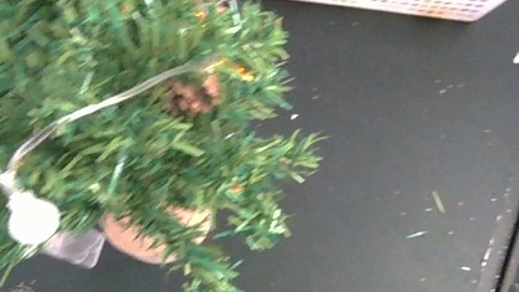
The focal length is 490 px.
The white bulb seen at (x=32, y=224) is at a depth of 17.0cm.
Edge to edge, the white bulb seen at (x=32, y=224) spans 1.7cm.
